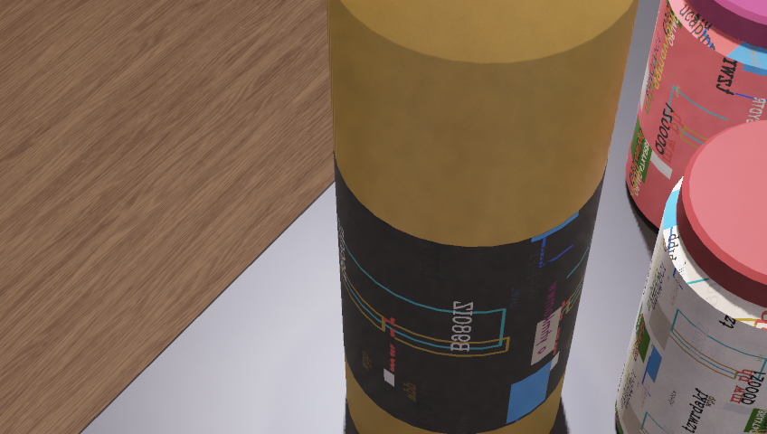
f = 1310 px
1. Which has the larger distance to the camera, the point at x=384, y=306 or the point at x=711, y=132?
The point at x=711, y=132.
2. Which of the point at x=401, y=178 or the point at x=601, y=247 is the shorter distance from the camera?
The point at x=401, y=178.
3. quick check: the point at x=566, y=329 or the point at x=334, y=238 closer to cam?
The point at x=566, y=329.
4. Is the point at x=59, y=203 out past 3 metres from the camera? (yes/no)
No.
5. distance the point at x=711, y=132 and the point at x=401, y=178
About 0.195 metres.
